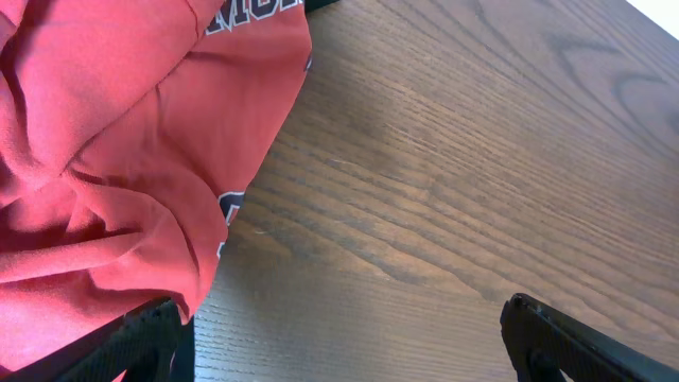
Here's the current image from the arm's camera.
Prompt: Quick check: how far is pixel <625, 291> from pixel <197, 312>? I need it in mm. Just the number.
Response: 399

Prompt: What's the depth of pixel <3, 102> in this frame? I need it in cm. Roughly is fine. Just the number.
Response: 12

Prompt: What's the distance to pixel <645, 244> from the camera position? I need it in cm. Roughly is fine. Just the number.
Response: 36

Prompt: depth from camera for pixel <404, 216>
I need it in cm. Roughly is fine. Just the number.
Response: 26

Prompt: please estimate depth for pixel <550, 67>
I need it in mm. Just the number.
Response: 327

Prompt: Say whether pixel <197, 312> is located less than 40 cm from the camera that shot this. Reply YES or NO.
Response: YES.

